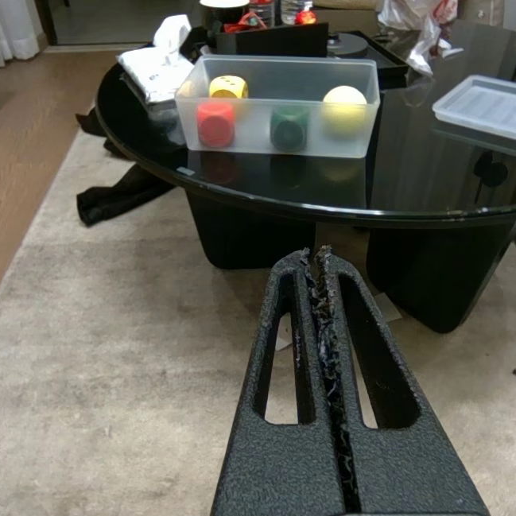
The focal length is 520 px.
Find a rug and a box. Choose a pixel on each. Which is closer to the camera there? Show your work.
Rug: pixel (72, 446), depth ≈ 82.8 cm
Box: pixel (277, 122), depth ≈ 65.7 cm
Compare the depths: 65.7 < 82.8
Closer to the camera: box
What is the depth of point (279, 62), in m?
0.760
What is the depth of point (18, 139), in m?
1.696
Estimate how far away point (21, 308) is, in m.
1.076
